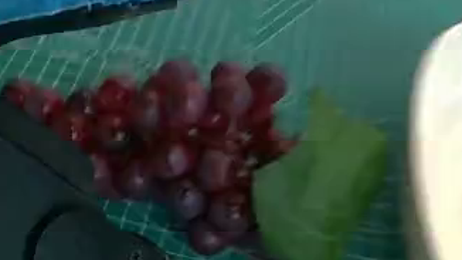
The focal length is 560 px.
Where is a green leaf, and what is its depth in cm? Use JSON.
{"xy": [313, 195], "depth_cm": 20.6}
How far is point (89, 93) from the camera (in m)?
0.25
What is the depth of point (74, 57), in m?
0.32
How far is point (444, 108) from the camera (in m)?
0.30
